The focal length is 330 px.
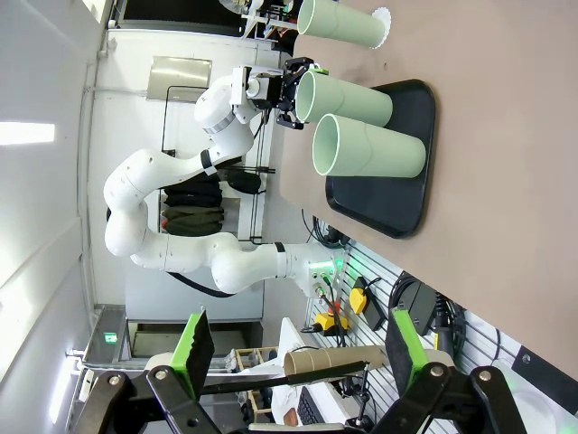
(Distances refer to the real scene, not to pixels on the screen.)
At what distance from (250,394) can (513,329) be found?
10.144ft

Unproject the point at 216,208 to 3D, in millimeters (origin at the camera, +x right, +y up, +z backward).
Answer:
(-933, 241, -4092)

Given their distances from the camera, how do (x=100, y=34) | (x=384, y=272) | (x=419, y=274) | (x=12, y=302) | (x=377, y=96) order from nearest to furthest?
1. (x=419, y=274)
2. (x=377, y=96)
3. (x=384, y=272)
4. (x=12, y=302)
5. (x=100, y=34)

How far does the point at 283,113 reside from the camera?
67.3 cm

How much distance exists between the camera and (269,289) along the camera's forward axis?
14.070 feet

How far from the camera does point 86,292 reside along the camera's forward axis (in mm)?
4017

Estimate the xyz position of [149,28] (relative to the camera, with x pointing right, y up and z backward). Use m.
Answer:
(-1.996, 2.826, -3.768)

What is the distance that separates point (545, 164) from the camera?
27.5cm

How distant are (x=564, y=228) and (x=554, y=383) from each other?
0.263 metres

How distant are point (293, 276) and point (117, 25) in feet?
15.566

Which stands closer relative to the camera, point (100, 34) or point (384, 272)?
point (384, 272)

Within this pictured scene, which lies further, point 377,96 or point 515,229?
point 377,96

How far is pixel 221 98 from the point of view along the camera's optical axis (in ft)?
2.214

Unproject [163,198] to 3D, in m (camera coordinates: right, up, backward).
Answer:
(-1.636, 0.376, -4.048)

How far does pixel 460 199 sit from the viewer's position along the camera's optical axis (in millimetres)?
405

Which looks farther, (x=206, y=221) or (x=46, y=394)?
(x=206, y=221)

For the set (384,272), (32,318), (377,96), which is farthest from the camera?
(32,318)

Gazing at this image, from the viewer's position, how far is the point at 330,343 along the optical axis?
1.018 m

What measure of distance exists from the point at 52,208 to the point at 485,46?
395.3 cm

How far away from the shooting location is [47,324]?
2778mm

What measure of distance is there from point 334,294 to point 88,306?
174.65 inches

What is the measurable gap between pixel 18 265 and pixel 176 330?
9.240ft

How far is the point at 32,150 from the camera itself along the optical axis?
2.405 m
